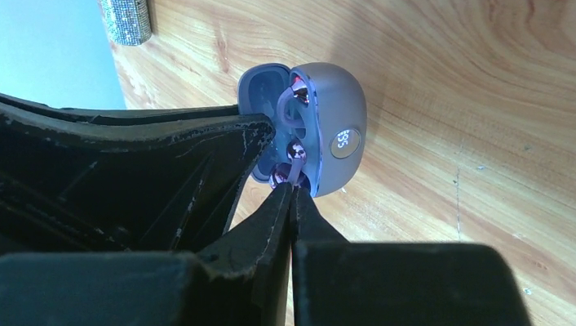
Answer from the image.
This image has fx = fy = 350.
As seen in the photo, which lies farther from the camera: the point at <238, 0> or the point at <556, 182>?
Answer:
Comparing how far the point at <238, 0> and the point at <556, 182> are from the camera, the farther is the point at <238, 0>.
Find which of the point at <142, 190> and the point at <70, 84> lies farther from the camera.
Answer:
Looking at the point at <142, 190> and the point at <70, 84>, the one further back is the point at <70, 84>.
How far is the point at <498, 110> from me, looking through this camera?
Answer:
The point at <498, 110> lies at roughly 12.4 cm from the camera.
Tell me the distance from the viewpoint to the point at <176, 152>.
Answer:
Judging by eye, the point at <176, 152> is 11.9 cm from the camera.
What's the z-distance of the point at <1, 83> from the camera?
Answer:
The point at <1, 83> lies at roughly 50.8 cm from the camera.
